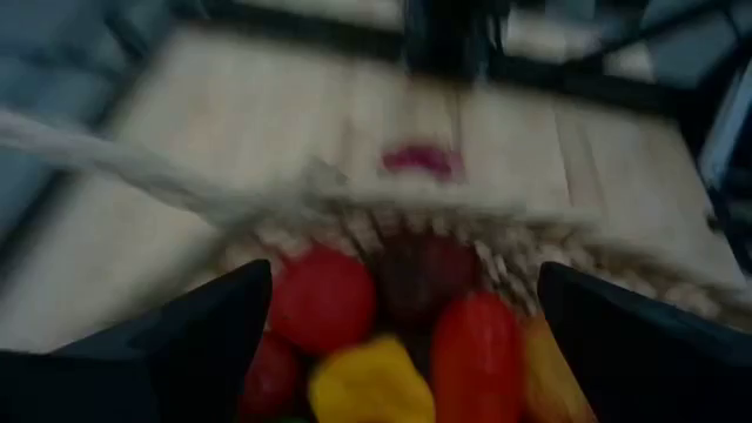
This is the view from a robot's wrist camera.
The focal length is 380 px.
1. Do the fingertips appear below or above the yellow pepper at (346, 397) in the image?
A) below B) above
B
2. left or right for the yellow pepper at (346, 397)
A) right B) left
B
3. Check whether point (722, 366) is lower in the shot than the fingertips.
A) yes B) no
A
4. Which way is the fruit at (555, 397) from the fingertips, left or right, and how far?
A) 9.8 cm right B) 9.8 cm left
A
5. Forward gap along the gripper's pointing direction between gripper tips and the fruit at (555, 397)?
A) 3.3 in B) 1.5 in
A
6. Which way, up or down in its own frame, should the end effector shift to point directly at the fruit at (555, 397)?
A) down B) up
A
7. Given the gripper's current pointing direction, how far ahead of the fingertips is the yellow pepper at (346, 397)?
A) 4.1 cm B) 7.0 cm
B
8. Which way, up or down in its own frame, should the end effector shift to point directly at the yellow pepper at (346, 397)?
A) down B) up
A
